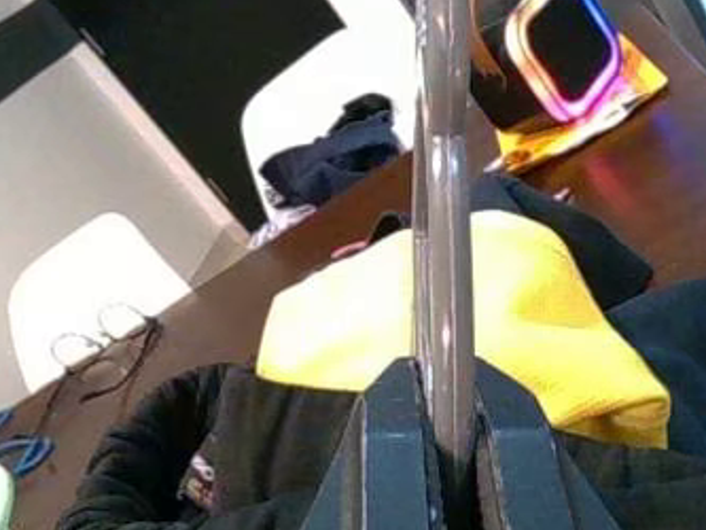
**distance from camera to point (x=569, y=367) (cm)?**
20.8 cm, roughly.

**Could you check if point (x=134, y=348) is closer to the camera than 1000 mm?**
yes

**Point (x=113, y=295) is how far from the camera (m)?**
Maybe 1.032 m.

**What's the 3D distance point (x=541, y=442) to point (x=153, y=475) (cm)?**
It's about 23.2 cm.

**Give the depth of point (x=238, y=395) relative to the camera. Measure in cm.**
Estimated at 25.4 cm.

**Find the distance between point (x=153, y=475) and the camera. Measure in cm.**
Looks like 29.3 cm.

